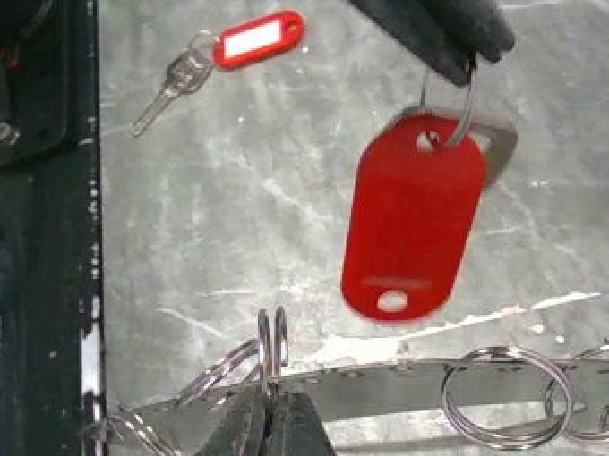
### If the red tag at (423, 181) slid sideways at a constant speed, which way, right or left, would get it out of the photo later?
left

### A guess about which side of the key at (190, 67) the red tag at (423, 181) is on turned out correct. Which side was guessed, right or left?
right

### If you rotated this photo by 180 degrees, would the red tag at (423, 181) be the lower of the two, compared with the key at (190, 67)?
no

